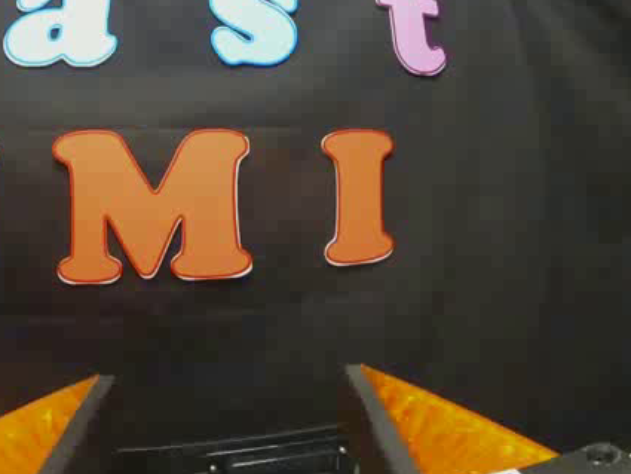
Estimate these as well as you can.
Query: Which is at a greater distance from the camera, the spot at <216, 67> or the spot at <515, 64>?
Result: the spot at <515, 64>
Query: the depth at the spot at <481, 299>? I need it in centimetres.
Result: 117.0 centimeters
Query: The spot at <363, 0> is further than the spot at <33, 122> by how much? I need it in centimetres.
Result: 25.8 centimeters
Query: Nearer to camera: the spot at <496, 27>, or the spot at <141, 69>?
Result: the spot at <141, 69>
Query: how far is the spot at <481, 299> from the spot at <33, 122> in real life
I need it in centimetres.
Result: 112.7 centimeters
